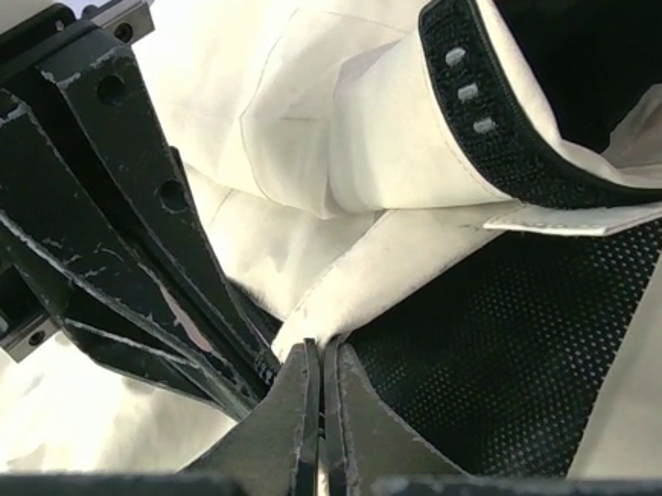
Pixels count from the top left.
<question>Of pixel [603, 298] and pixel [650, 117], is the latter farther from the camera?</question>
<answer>No</answer>
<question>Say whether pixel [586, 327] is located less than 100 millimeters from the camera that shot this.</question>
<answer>No</answer>
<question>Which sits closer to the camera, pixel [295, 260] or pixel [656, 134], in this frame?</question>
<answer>Pixel [656, 134]</answer>
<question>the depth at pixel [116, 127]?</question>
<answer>169 millimeters</answer>
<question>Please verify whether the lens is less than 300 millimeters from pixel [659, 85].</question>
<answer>Yes</answer>
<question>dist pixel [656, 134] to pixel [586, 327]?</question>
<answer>64 millimeters</answer>
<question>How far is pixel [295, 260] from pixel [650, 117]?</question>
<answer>178 millimeters</answer>
